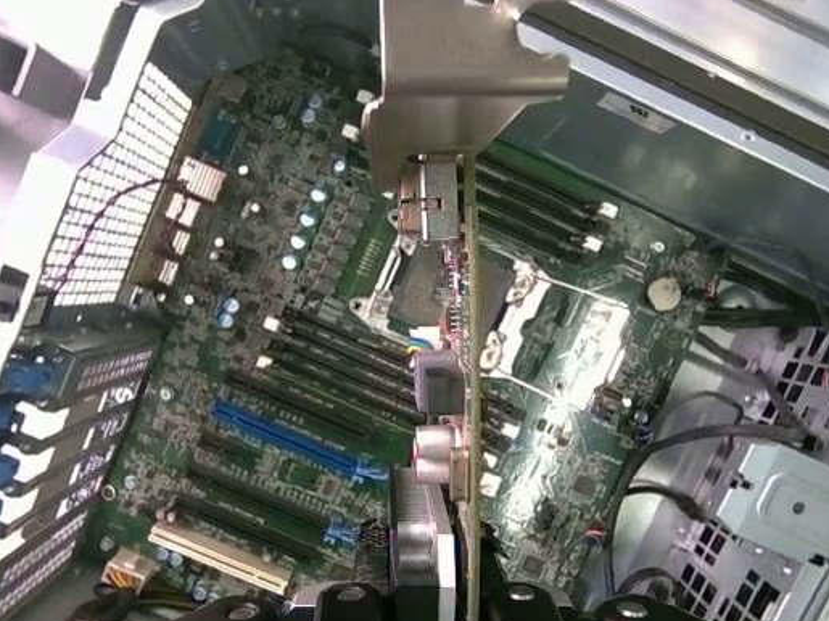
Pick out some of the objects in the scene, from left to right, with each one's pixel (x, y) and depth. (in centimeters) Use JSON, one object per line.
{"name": "black cable", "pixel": [324, 28], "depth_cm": 30.2}
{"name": "green motherboard", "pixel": [607, 338], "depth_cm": 32.3}
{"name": "black cable", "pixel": [639, 576], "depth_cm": 37.7}
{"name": "black cable", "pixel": [680, 499], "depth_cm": 39.0}
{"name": "black cable", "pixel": [725, 317], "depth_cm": 38.0}
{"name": "black cable", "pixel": [731, 359], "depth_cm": 38.8}
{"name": "black cable", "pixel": [739, 271], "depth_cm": 37.8}
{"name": "black cable", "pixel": [786, 435], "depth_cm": 30.7}

